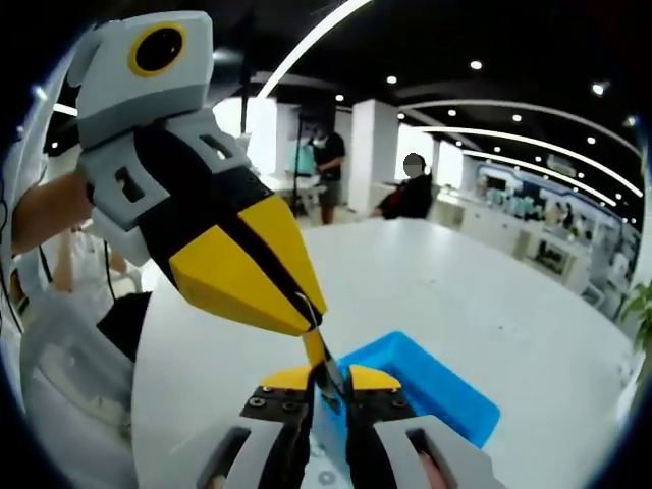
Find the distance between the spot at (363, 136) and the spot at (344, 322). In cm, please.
359.3

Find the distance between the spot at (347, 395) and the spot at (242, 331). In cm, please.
27.6

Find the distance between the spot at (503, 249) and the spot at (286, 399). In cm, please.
261.7

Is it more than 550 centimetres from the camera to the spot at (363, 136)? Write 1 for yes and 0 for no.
0

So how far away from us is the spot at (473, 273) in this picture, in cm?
52.8

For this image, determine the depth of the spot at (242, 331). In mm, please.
310

